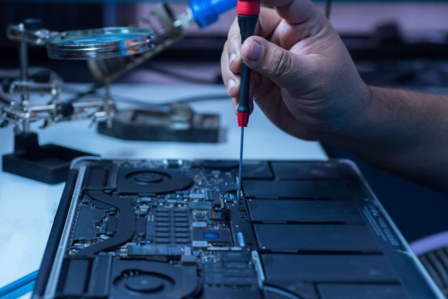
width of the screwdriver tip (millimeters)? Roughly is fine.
3 millimeters
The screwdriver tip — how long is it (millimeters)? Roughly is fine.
70 millimeters
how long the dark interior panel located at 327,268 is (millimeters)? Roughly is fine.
103 millimeters
